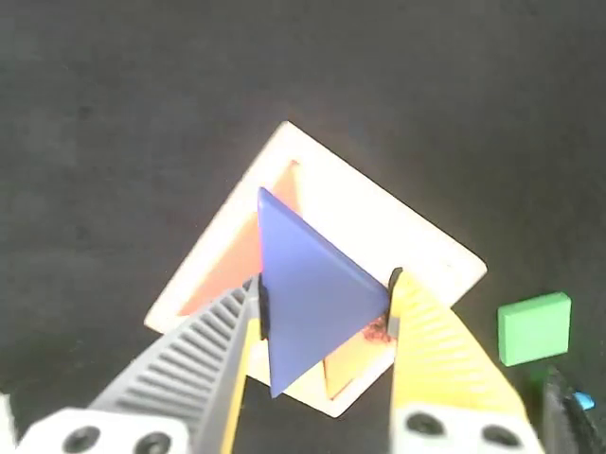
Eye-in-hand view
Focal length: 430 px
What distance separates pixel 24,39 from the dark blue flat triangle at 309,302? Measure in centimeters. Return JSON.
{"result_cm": 14.5}
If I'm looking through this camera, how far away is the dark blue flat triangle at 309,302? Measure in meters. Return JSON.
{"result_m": 0.124}
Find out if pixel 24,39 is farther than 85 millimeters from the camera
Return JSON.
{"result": true}
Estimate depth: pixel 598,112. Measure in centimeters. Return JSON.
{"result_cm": 18.8}
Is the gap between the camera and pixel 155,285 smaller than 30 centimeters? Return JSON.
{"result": true}
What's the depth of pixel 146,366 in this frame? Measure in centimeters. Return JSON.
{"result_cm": 9.1}
